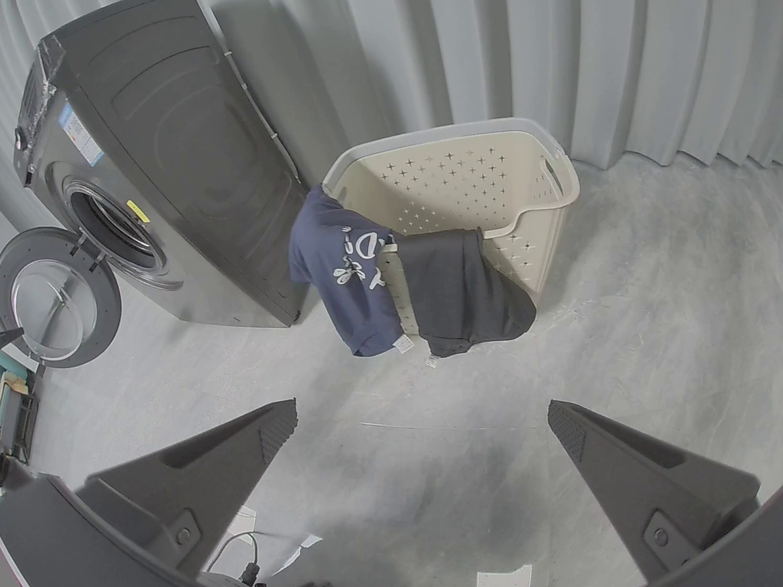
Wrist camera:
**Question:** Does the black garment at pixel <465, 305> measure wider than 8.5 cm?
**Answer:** yes

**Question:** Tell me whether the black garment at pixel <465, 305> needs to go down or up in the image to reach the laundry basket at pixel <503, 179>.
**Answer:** up

